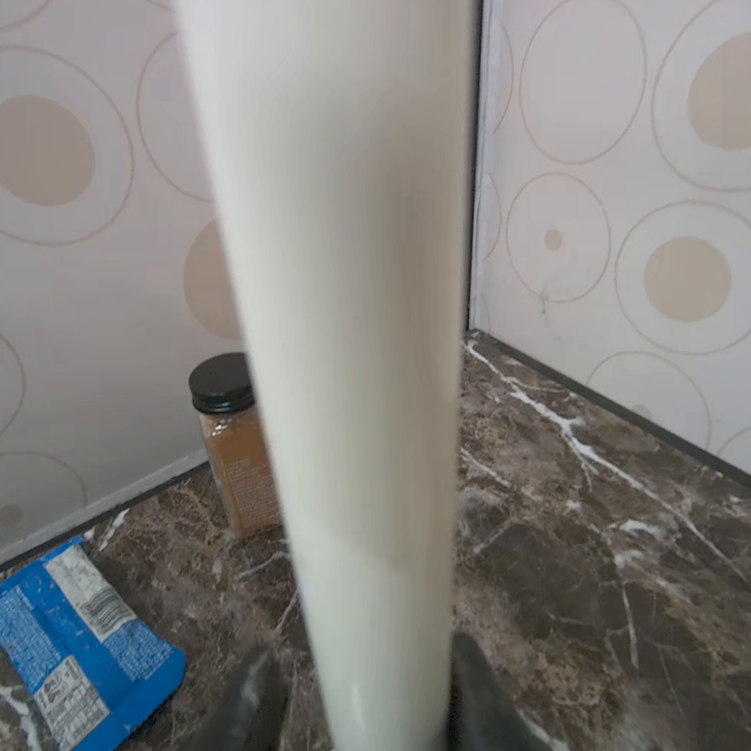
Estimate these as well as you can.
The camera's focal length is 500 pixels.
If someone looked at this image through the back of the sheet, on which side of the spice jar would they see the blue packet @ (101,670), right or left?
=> right
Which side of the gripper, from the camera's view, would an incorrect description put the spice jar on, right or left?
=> right
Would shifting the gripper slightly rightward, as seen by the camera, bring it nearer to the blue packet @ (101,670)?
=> no
